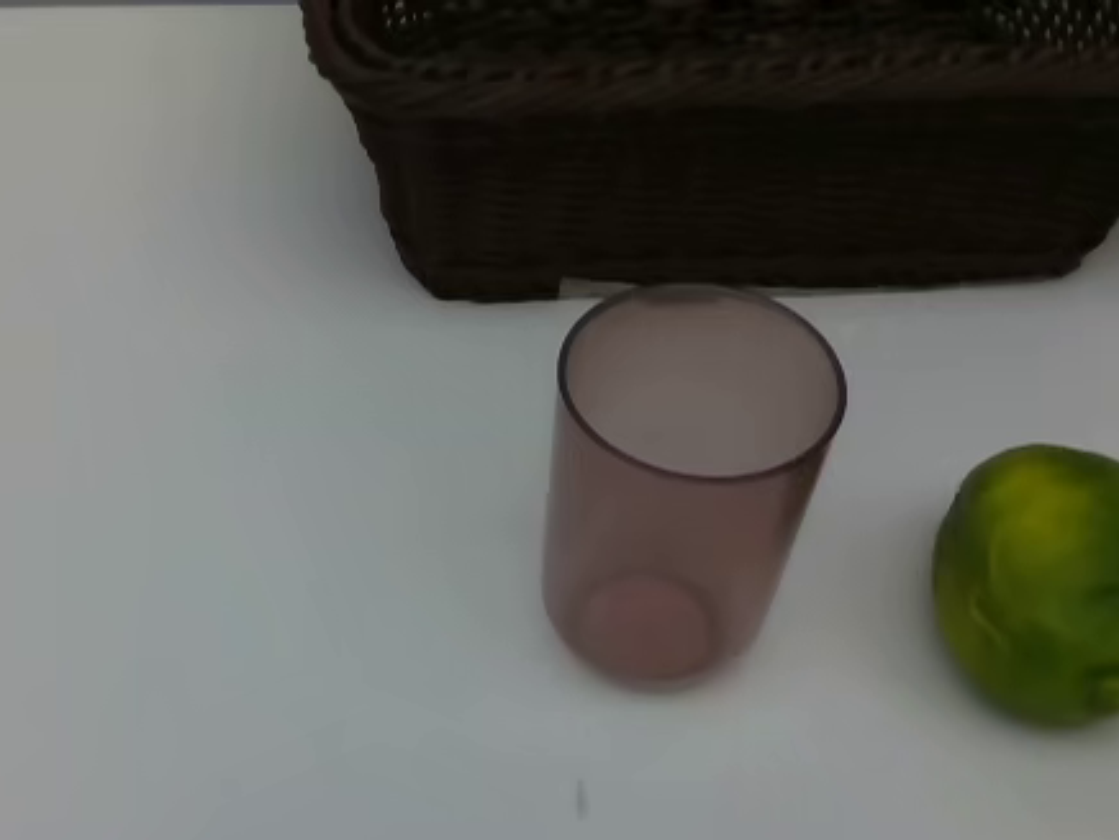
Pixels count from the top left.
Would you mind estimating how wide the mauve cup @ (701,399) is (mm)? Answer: 62 mm
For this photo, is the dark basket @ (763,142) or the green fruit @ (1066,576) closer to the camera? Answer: the green fruit
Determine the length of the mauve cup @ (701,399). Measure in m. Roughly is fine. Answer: 0.10 m
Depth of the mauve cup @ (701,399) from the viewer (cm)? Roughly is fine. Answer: 39 cm
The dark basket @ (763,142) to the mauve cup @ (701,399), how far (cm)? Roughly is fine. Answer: 12 cm
